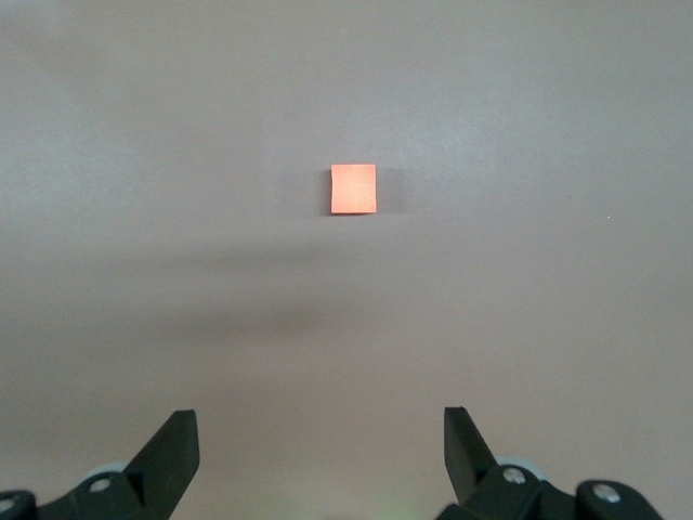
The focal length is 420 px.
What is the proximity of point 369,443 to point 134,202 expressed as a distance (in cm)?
52.1

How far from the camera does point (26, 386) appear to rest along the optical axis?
2.188ft

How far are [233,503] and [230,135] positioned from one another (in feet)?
1.954

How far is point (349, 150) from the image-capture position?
1.955 ft

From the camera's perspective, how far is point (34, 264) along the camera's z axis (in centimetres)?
63.2

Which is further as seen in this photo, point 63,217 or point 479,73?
point 63,217

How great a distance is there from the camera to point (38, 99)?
0.590m

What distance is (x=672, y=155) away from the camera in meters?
0.586

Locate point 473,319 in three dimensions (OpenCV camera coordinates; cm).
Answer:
(18.9, 8.7, 63.5)

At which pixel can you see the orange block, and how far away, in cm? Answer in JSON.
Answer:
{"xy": [354, 187], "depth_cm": 56.6}

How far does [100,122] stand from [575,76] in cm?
67.0

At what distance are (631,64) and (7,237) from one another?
0.933 m

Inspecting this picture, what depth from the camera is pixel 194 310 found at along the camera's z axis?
2.103ft

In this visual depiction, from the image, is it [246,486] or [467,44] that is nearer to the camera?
[467,44]

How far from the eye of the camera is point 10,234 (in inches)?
24.61

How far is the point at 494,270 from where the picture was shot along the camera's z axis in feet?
2.038

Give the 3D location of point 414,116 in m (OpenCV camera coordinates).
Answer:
(0.091, -0.203, 0.585)

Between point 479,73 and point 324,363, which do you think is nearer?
point 479,73
